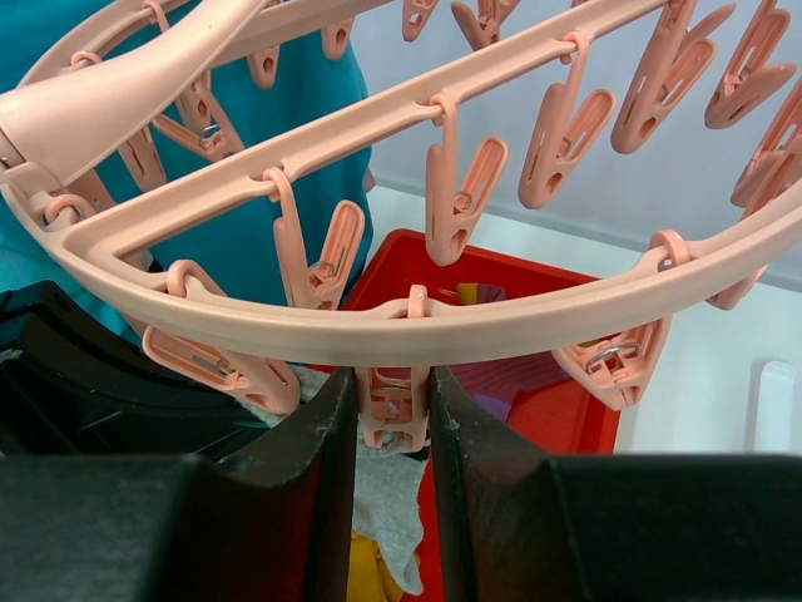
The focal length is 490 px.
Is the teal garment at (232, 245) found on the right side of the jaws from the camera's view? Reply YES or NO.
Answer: NO.
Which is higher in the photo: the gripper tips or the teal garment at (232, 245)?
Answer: The teal garment at (232, 245) is higher in the photo.
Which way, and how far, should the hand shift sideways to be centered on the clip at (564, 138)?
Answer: The side offset from the fingertips to the clip at (564, 138) works out to 7.1 cm to the right.
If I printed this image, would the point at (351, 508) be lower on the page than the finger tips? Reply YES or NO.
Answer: YES.
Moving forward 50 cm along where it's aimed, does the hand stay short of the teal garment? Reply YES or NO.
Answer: NO.
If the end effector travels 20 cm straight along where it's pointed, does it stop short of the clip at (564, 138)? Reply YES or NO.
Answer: NO.
